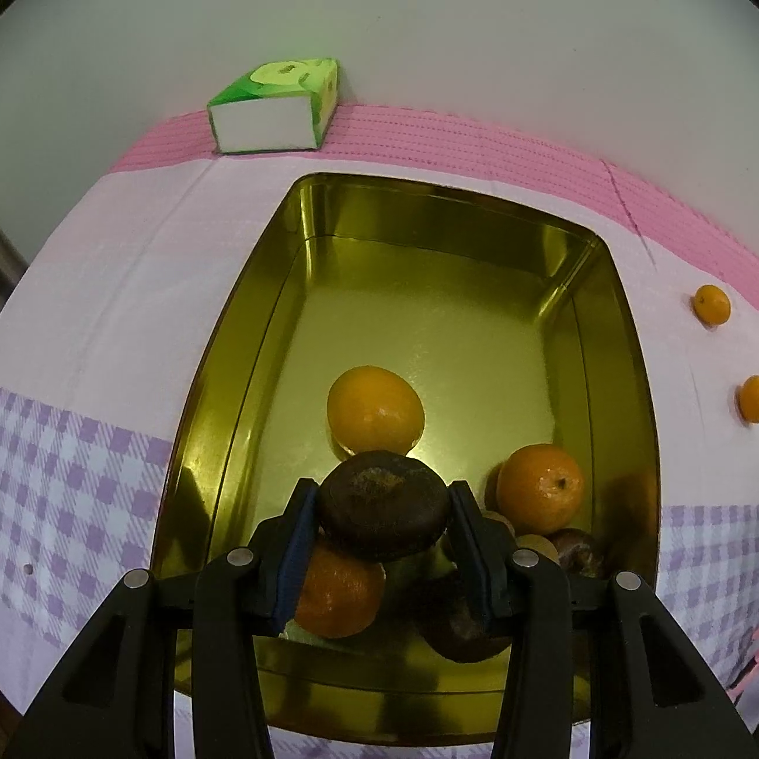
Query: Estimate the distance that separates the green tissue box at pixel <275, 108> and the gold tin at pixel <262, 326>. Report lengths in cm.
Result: 20.8 centimetres
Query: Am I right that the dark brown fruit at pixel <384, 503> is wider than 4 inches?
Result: No
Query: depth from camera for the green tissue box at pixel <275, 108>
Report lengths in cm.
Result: 21.4 centimetres
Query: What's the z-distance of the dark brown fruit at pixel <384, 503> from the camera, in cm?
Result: 10.1 centimetres
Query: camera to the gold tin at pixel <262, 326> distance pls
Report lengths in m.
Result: 0.167 metres
